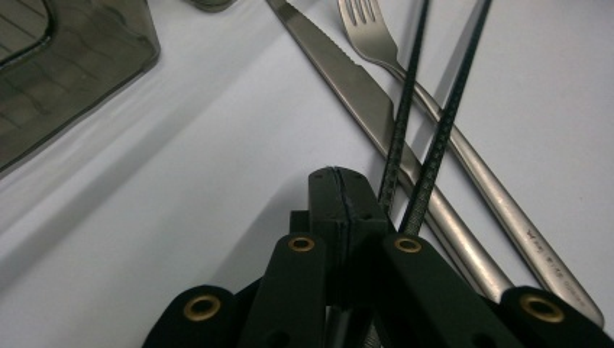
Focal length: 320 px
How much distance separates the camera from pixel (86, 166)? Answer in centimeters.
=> 11.2 centimeters
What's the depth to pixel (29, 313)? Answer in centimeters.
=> 9.0 centimeters
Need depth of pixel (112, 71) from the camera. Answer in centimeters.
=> 11.7 centimeters
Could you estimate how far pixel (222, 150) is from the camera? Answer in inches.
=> 4.8 inches
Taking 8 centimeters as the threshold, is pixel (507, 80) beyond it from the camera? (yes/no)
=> Yes
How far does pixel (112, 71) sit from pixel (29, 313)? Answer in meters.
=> 0.084 meters
